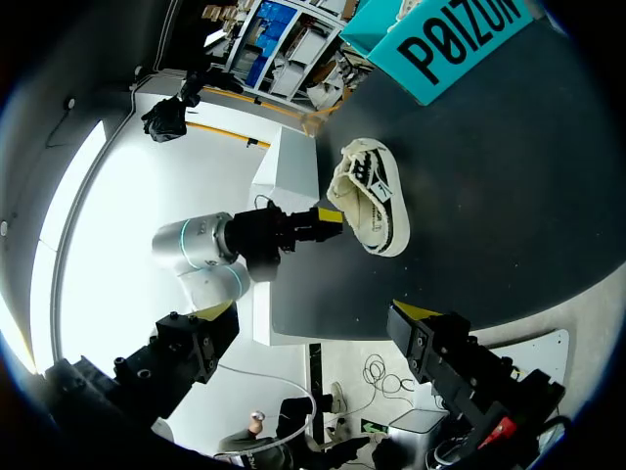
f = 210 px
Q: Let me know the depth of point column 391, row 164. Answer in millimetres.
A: 339
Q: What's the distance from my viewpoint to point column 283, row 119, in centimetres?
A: 221.9
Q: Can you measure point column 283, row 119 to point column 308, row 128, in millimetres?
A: 357
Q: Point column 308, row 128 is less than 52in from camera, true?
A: No.
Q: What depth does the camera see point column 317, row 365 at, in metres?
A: 1.625
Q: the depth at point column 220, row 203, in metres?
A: 1.654
